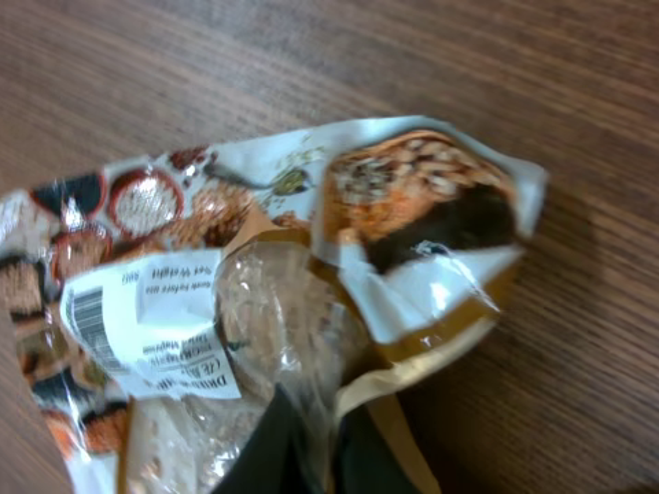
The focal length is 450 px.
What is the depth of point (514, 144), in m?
0.102
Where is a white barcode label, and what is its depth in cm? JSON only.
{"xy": [136, 303], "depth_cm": 11.1}
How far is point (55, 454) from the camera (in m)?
0.163
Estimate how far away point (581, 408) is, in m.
0.101
